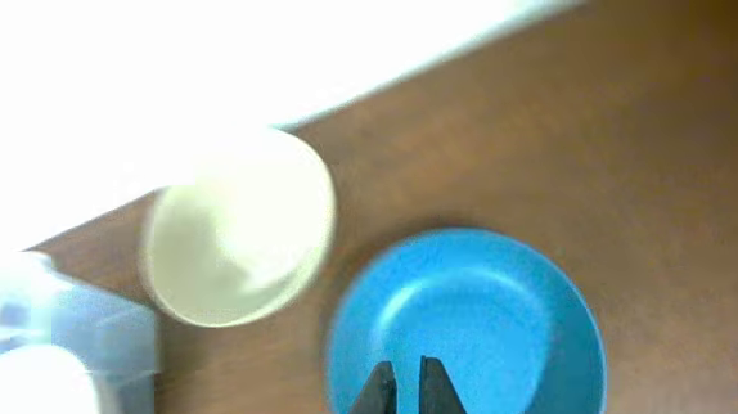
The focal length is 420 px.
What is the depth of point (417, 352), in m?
0.355
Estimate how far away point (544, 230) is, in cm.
37.1
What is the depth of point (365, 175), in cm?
44.0
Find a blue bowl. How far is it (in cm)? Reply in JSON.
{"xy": [478, 323], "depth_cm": 35.4}
